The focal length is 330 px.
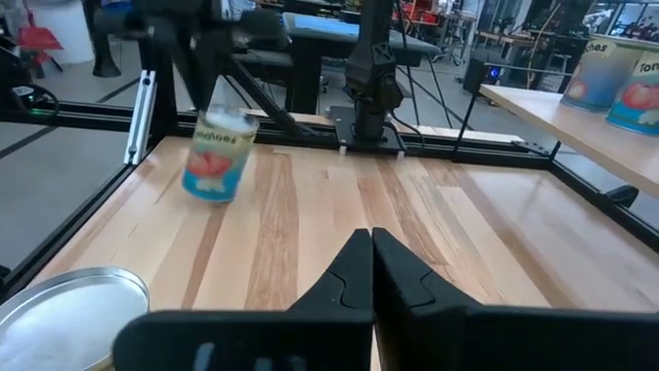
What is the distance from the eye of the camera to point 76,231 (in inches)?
13.97

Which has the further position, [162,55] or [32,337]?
[162,55]

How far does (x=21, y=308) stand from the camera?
0.554 feet

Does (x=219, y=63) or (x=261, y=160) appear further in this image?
(x=261, y=160)

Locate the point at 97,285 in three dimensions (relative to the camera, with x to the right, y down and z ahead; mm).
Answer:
(-133, 56, 186)

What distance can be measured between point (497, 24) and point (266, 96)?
4884 mm

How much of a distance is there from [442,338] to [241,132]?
0.380 meters

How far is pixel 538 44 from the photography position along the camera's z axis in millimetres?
4086

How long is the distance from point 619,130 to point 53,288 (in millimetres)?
583

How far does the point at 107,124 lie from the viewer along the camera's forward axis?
564mm

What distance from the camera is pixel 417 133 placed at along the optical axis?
68.2 cm

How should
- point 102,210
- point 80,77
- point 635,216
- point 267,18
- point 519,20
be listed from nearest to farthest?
point 267,18
point 102,210
point 635,216
point 80,77
point 519,20

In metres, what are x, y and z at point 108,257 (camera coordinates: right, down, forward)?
(-0.224, 0.070, 0.329)

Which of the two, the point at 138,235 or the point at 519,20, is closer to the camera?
the point at 138,235

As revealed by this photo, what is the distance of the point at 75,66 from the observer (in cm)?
355.7

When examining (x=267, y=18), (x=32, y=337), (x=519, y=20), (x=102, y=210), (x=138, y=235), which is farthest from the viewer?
(x=519, y=20)

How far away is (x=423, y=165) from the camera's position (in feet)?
1.994

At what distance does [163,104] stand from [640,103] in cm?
67.6

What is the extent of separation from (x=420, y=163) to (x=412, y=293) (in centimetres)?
57.0

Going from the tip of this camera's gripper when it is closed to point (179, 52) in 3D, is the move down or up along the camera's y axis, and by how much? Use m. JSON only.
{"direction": "up", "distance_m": 0.158}

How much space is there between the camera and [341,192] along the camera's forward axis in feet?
1.613

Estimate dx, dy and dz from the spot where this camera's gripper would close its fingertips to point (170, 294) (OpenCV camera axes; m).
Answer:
(-0.159, 0.079, 0.193)

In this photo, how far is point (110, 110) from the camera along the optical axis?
593 millimetres

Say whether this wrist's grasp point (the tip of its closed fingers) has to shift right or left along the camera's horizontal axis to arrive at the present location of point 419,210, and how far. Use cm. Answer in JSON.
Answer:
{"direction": "right", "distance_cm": 11.2}

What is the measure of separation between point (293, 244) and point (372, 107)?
312 millimetres

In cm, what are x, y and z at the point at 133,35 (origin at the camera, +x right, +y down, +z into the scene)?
(-20.6, -15.6, 34.0)

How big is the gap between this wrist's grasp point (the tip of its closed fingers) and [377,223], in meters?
0.332
